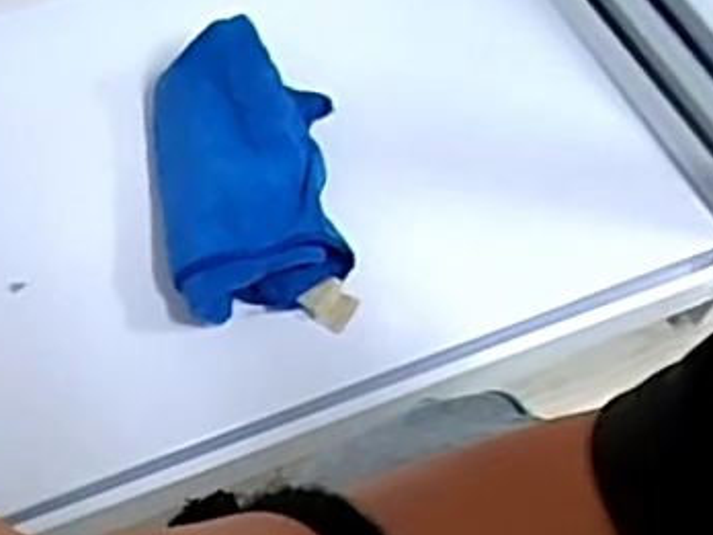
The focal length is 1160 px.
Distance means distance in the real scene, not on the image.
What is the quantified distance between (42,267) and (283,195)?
0.549 feet

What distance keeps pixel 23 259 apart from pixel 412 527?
49.2 centimetres

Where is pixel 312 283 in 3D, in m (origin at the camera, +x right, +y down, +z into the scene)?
(-0.030, 0.011, 0.779)

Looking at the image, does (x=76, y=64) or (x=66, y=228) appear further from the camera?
(x=76, y=64)

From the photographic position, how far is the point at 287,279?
76.5 centimetres

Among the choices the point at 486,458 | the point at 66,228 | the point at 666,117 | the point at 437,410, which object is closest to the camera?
the point at 486,458

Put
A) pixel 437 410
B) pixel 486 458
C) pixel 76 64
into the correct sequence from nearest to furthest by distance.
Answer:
1. pixel 486 458
2. pixel 437 410
3. pixel 76 64

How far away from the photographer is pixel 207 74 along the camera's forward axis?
79.8 cm

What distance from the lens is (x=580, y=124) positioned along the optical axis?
0.93 m

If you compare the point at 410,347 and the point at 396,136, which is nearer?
the point at 410,347

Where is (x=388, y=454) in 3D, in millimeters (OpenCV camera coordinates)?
(13, 77, 487)

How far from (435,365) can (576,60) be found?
321 millimetres

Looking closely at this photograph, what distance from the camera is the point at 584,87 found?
3.114 ft

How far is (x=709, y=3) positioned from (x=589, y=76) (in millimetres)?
483

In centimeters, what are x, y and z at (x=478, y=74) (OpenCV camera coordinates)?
(9.9, -15.7, 94.5)

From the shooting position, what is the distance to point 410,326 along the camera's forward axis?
78.7cm

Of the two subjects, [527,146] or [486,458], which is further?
[527,146]

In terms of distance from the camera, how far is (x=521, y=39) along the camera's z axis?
3.154 ft

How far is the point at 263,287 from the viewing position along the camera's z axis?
30.14 inches

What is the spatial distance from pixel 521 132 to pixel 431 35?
11.8 cm

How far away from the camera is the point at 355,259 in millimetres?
791

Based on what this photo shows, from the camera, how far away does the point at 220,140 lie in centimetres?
77.4

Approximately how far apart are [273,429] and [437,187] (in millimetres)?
230
